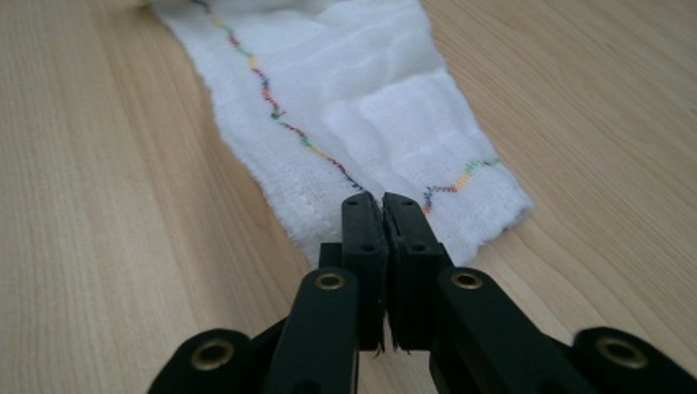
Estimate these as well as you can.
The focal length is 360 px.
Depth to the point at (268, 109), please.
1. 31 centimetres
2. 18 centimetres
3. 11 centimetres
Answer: 2
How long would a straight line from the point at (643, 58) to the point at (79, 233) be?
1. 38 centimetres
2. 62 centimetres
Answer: 1
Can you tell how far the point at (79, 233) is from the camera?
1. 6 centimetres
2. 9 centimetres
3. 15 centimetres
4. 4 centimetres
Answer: 3
